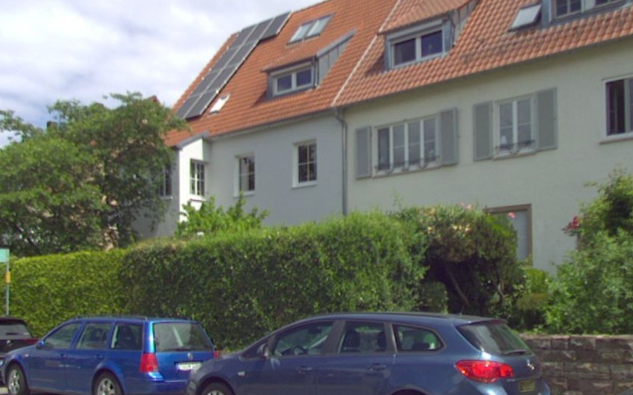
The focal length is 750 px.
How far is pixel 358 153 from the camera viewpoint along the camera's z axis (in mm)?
23618

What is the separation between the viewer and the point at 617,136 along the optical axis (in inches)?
740

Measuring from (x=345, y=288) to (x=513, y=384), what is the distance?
235 inches

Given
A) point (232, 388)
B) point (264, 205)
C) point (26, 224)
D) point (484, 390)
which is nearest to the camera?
point (484, 390)

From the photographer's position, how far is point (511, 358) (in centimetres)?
742

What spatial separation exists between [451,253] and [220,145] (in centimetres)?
1477

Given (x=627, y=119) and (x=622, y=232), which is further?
(x=627, y=119)

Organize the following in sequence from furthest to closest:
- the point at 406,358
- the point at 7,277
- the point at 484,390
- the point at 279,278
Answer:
the point at 7,277
the point at 279,278
the point at 406,358
the point at 484,390

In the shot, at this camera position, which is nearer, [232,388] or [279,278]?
[232,388]

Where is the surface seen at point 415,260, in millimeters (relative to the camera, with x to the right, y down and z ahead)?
(1867, 1171, 14260)

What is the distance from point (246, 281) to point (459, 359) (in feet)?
25.0

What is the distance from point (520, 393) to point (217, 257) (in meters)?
8.73

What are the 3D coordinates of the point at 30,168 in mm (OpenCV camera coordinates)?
(-8210, -822, 21099)

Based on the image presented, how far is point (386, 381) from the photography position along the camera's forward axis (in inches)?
297

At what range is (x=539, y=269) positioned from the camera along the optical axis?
1961 centimetres

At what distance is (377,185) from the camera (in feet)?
76.0

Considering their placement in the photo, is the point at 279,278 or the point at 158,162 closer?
the point at 279,278

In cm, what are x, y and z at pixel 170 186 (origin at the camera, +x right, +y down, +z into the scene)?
(-582, -42, 2944)

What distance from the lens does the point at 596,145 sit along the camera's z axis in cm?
1912

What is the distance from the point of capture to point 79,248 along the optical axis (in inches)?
868

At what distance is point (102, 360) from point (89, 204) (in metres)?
12.3

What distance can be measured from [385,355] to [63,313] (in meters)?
12.8

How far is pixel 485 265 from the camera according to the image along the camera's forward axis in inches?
624
